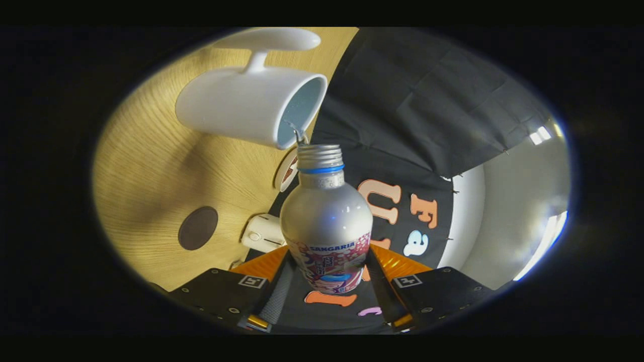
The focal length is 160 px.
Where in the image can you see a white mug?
(251, 103)

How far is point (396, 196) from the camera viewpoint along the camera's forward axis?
94.7 centimetres

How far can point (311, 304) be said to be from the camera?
26.98 inches

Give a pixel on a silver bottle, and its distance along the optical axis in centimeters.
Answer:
[326, 216], 9.5 centimeters

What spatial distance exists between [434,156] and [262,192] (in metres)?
1.018

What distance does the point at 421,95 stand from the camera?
534mm

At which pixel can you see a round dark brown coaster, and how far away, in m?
[197,228], 0.178 m

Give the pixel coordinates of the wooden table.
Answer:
(151,176)

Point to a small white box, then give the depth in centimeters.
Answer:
(262, 233), 45.3 centimeters

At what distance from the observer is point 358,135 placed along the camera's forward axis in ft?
2.917

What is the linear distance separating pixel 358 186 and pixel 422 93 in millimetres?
671

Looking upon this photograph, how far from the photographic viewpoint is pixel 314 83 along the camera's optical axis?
9.2cm

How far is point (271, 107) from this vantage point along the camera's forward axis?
6.8 cm

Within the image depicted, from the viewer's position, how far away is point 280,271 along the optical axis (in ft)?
0.317

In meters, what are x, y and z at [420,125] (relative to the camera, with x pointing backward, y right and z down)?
(-0.709, 0.496, -0.373)

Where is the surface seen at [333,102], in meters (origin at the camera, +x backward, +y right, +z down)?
(-0.705, 0.032, -0.475)

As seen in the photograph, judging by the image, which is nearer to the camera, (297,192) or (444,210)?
(297,192)

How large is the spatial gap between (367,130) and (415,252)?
915 millimetres

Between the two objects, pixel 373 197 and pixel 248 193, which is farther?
pixel 373 197

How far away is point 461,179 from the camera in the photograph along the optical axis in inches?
51.55

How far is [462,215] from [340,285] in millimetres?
1798
